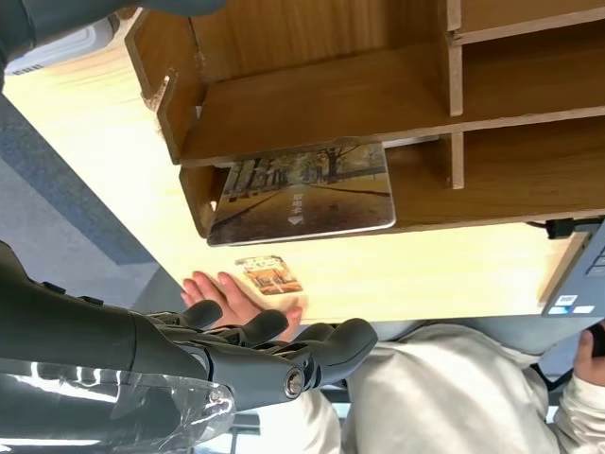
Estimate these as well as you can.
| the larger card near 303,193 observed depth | 5.0 inches. |
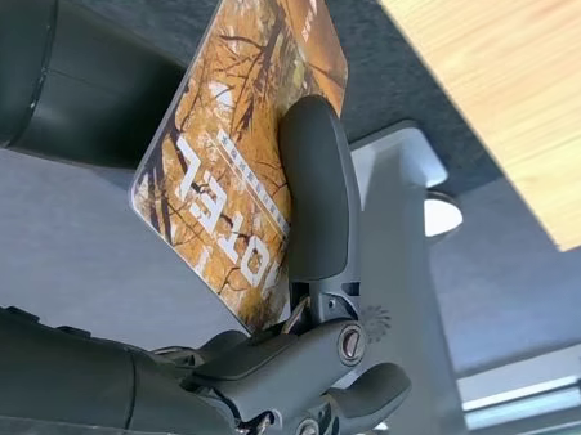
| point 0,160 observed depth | 55.8 inches. |
